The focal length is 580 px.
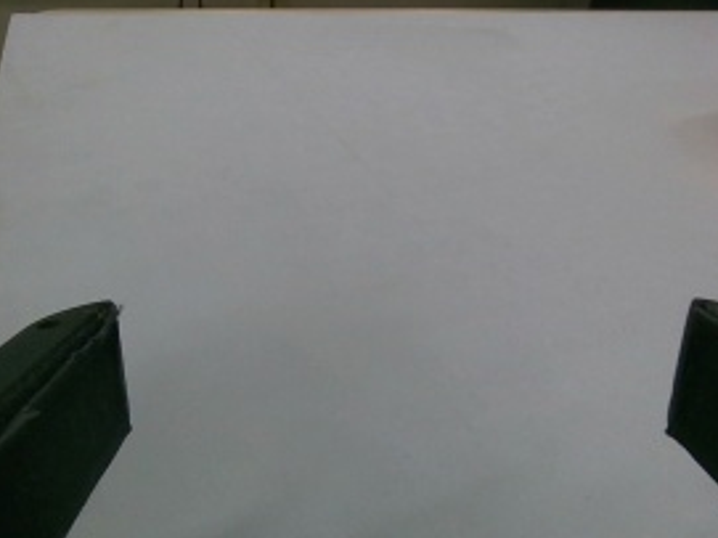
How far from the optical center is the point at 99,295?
0.176 m

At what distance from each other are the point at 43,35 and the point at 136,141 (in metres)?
0.131

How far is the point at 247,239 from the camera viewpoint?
0.205 m

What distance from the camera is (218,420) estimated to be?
14.9cm

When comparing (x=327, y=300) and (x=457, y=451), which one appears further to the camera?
(x=327, y=300)

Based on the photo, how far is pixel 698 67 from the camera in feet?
1.336

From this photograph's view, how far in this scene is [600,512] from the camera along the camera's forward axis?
142 millimetres

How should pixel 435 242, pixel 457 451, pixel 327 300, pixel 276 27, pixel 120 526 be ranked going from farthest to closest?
pixel 276 27 > pixel 435 242 > pixel 327 300 > pixel 457 451 > pixel 120 526

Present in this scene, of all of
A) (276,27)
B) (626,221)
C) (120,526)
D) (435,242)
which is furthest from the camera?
(276,27)

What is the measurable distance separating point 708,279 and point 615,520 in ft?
0.399

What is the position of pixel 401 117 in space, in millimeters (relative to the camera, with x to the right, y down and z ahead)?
(21, -76, 293)

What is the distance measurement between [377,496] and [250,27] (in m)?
0.308

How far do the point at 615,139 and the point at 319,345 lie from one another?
21.7 cm

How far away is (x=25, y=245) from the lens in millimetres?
189

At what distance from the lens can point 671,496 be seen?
149 mm

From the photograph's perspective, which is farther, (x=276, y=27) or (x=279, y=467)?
(x=276, y=27)

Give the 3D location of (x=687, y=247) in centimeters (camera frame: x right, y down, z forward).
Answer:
(13.3, -0.8, 23.7)

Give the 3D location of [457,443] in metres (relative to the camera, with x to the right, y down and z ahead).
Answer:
(0.026, 0.047, 0.152)

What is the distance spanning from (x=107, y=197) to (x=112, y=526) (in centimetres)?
13.0

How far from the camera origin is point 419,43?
0.374m

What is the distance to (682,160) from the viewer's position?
11.63 inches

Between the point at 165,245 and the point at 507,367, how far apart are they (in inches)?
4.75

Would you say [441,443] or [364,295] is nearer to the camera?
[441,443]
